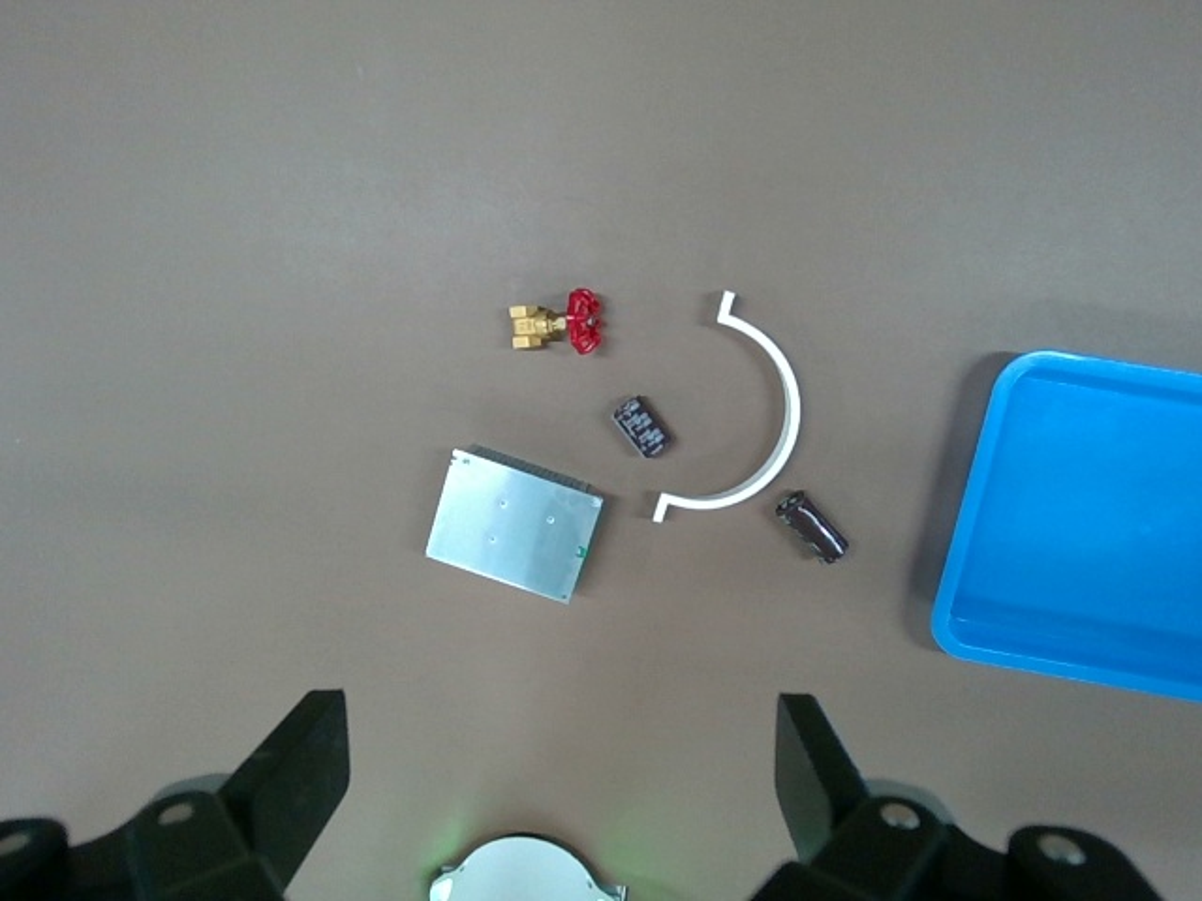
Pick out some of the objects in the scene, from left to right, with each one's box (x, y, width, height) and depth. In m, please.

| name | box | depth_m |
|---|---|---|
| silver metal box | [426, 445, 177, 158] | 0.609 |
| brass valve | [509, 306, 58, 43] | 0.590 |
| black rectangular component | [612, 396, 60, 62] | 0.596 |
| white curved handle | [654, 291, 148, 231] | 0.592 |
| black capacitor | [776, 492, 73, 71] | 0.603 |
| blue plastic tray | [932, 351, 270, 349] | 0.615 |

